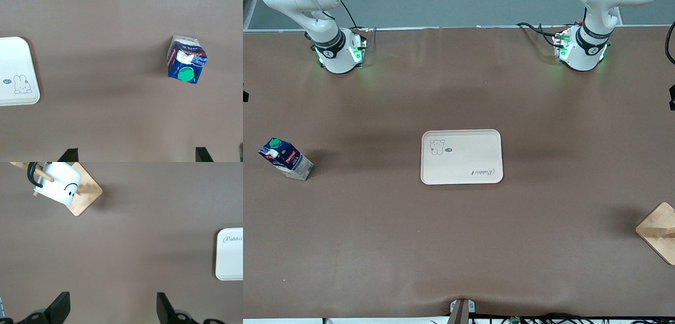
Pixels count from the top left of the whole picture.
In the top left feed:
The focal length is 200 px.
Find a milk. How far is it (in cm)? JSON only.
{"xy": [186, 61], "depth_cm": 40.9}
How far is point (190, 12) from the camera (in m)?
0.571
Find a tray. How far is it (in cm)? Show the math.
Location: (7, 73)
Opposite edges: (9, 37), (12, 105)
Size in the image = sqrt((12 - 9)^2 + (105 - 37)^2) = 68 px
Real size ≈ 22.7 cm
Distance from the camera = focal length * real size / size in the image = 200 * 22.7 / 68 = 66.8 cm
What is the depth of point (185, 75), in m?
0.423
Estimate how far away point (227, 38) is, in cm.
59.0
